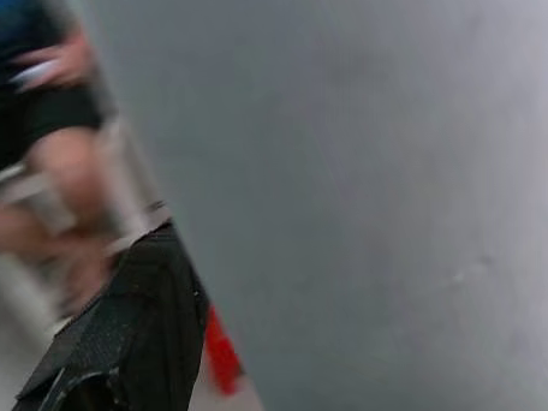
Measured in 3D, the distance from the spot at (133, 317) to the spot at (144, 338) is 0.3 cm.
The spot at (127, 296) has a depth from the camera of 7.2 cm.
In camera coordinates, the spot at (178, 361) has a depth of 7.6 cm.
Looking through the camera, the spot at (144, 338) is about 6.8 cm away.
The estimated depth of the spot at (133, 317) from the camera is 6.9 cm.
